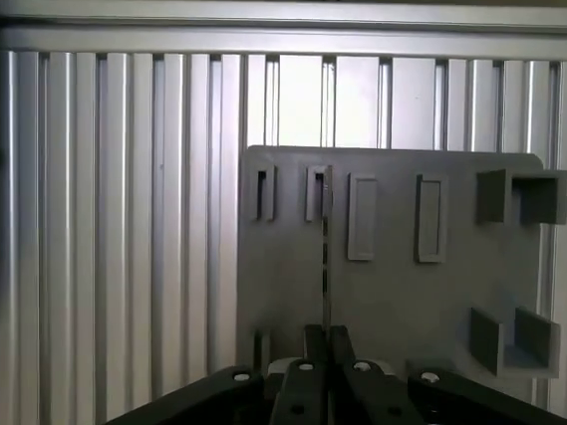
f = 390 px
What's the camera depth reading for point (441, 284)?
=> 264 millimetres.
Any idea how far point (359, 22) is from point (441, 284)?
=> 190 millimetres.
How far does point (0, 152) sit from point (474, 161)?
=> 330 millimetres.
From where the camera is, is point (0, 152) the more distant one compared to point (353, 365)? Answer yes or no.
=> Yes.
